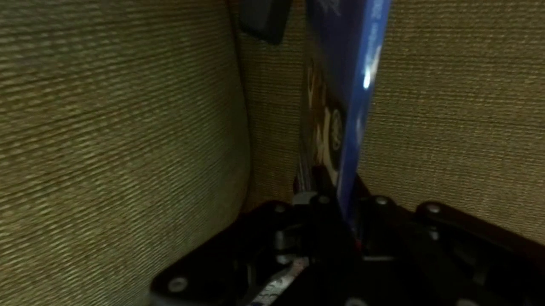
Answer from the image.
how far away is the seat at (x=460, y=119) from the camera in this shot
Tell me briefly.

27.1 cm from the camera.

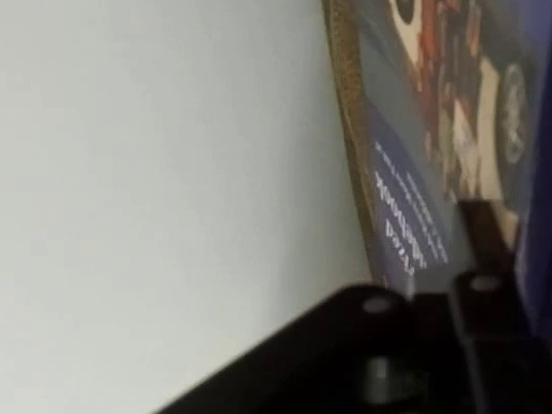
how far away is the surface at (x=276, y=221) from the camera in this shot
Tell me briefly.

42.1 cm from the camera.

